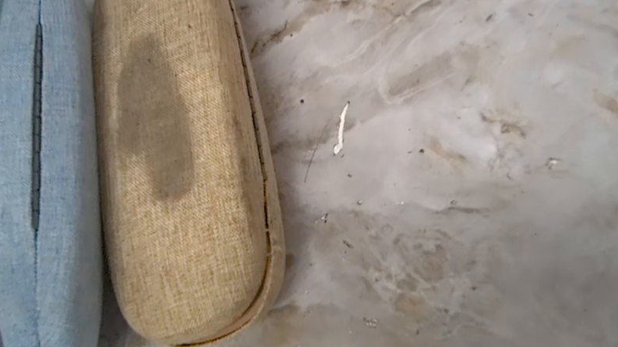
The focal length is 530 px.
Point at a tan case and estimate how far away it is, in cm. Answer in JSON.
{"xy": [191, 213], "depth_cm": 17.2}
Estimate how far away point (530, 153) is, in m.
0.171
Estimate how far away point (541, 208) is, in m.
0.166
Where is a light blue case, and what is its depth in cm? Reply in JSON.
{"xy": [45, 174], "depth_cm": 17.4}
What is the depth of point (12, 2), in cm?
19.6
